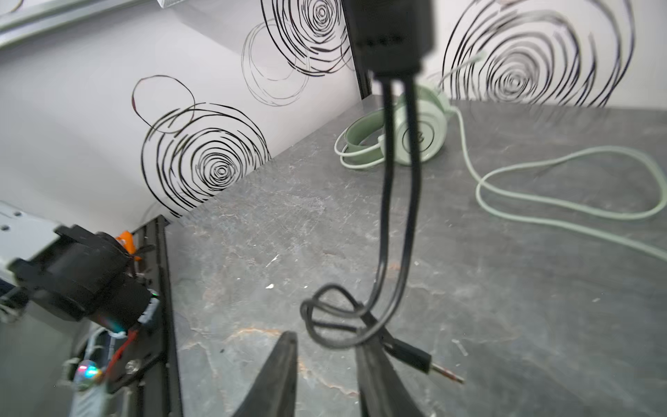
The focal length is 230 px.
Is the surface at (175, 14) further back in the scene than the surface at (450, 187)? Yes
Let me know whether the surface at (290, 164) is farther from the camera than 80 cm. No
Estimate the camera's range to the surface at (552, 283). 22.3 cm from the camera.
